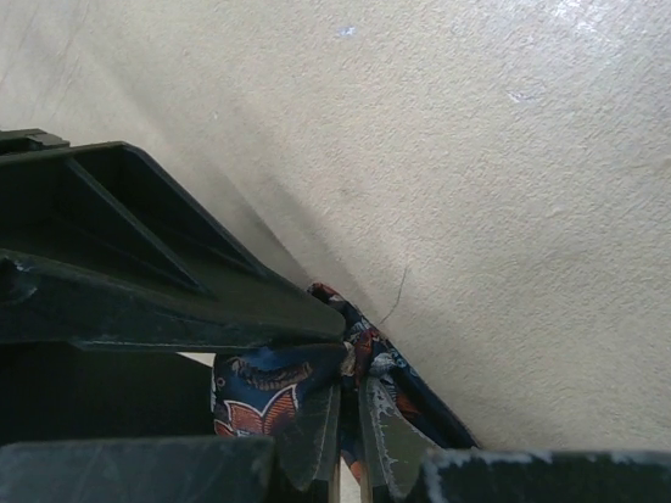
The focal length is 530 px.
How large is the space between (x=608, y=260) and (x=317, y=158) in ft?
0.282

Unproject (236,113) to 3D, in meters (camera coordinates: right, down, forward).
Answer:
(-0.033, -0.046, 0.180)

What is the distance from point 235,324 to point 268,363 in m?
0.019

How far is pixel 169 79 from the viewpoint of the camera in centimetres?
20.0

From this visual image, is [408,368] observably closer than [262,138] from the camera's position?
Yes

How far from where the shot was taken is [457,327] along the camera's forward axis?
0.138 metres

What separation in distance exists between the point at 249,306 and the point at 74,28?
0.184 meters

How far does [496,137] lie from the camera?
123 mm

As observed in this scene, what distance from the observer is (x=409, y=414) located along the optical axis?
14.4 cm

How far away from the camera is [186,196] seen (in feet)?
0.461

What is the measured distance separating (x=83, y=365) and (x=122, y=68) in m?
0.130

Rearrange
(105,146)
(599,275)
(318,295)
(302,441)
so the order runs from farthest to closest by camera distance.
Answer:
(318,295), (105,146), (599,275), (302,441)

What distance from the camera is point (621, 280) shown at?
0.110 m

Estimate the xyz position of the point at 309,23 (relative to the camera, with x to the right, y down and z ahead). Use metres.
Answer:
(-0.007, -0.066, 0.153)

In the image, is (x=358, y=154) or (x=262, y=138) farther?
(x=262, y=138)

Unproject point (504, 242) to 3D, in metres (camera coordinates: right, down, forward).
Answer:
(0.041, -0.002, 0.126)

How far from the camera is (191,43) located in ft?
0.619

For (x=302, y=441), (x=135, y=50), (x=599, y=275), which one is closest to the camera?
(x=302, y=441)

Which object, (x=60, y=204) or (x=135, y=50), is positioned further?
(x=135, y=50)

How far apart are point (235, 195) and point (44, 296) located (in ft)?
0.315

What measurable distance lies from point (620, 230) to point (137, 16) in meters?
0.189

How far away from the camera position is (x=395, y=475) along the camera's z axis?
0.074 metres

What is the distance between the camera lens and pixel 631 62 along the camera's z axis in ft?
0.337
